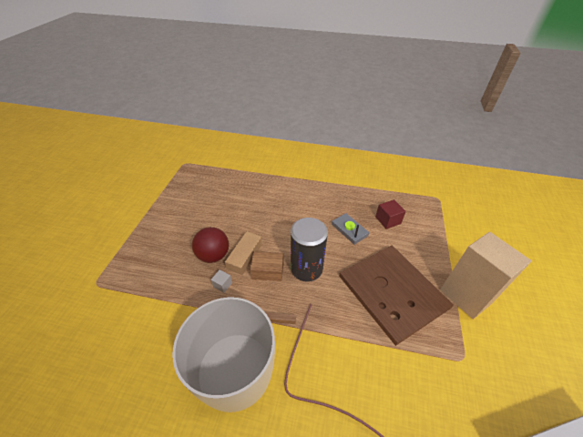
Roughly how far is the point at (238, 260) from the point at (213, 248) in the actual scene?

5.4 cm

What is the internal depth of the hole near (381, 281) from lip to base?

0.5 cm

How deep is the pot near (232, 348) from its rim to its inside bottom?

10.9 cm

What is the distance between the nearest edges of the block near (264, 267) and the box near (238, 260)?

0.7 cm

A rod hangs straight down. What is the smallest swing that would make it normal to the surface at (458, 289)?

90°

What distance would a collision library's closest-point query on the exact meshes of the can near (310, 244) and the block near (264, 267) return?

1.5 cm

